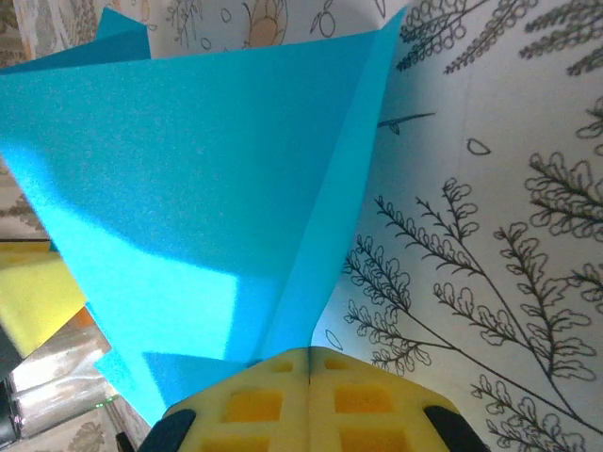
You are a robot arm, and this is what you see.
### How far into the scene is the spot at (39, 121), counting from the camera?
3.4 in

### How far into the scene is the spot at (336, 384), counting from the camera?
2.8 in

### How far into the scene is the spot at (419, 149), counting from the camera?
2.8 in

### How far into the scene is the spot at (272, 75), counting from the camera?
3.1 in

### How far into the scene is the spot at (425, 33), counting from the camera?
2.6 in

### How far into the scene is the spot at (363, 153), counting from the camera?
3.1 in

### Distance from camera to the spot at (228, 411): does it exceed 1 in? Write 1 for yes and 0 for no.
1

